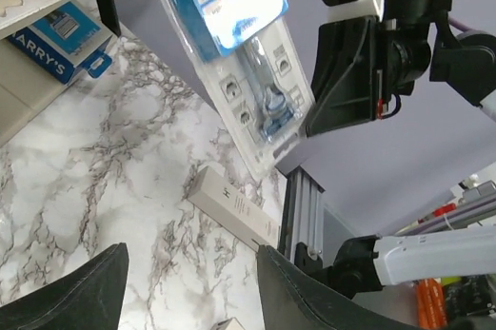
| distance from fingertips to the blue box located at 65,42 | 40 cm |
